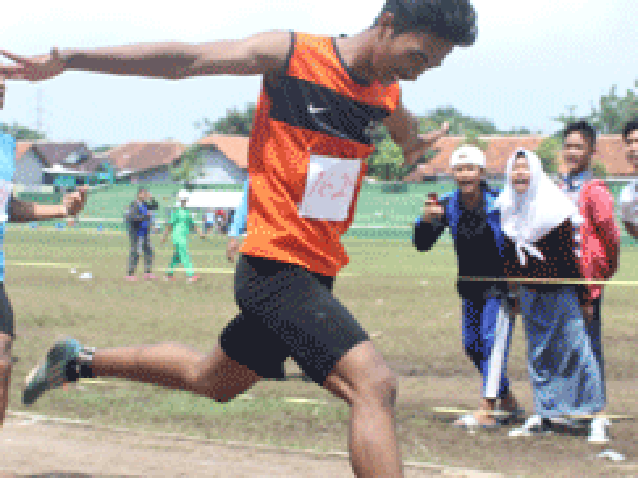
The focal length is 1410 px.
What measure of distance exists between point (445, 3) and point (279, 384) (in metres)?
8.02

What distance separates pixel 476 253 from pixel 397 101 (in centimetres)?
499

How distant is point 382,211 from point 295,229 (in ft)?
198

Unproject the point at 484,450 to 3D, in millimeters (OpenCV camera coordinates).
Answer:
(1032, 1320, 8774)

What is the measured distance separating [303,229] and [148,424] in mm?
4937

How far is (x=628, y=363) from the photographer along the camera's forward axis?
45.9ft

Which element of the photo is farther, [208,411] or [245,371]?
[208,411]

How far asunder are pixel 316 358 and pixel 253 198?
635 millimetres

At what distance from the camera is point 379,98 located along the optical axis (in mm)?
4858

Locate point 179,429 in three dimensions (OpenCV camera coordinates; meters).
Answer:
(-0.90, 1.24, 9.12)

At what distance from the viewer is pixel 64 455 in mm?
7961

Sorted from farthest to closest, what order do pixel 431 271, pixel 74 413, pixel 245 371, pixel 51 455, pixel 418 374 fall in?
1. pixel 431 271
2. pixel 418 374
3. pixel 74 413
4. pixel 51 455
5. pixel 245 371

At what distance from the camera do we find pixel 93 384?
11459 millimetres

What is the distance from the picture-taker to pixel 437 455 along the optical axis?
27.7ft

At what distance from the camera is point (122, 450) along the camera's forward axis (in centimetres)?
814

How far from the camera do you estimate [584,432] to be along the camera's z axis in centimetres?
966

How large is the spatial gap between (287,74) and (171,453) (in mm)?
3833

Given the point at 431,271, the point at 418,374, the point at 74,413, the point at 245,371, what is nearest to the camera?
the point at 245,371

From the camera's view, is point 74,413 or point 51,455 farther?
point 74,413

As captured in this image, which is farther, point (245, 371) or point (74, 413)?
point (74, 413)

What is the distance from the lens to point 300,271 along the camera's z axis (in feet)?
15.4

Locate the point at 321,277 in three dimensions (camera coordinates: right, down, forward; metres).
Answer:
(0.01, 0.13, 4.82)

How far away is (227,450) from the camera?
8166 mm
